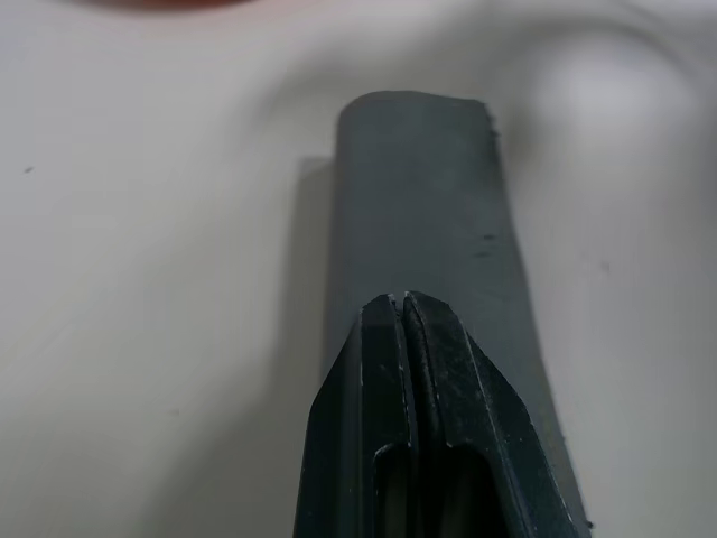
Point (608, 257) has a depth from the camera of 0.156 meters.
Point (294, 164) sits 0.172 meters from the camera.
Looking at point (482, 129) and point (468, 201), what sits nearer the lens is point (468, 201).
